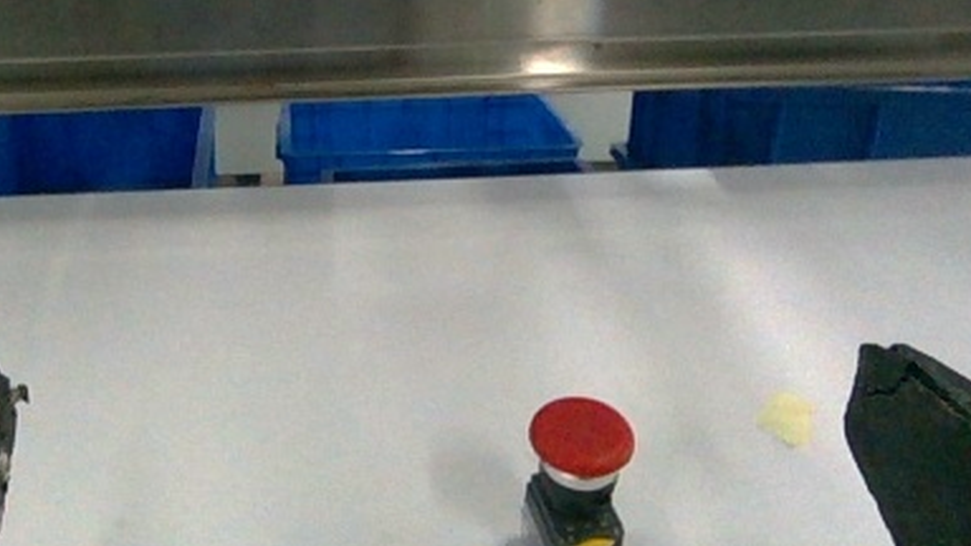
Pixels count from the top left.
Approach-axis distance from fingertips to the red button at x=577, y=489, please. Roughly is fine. Roughly 18 cm
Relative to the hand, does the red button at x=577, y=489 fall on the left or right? Right
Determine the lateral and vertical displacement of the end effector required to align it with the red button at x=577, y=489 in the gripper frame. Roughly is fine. 7 cm to the right and 21 cm down
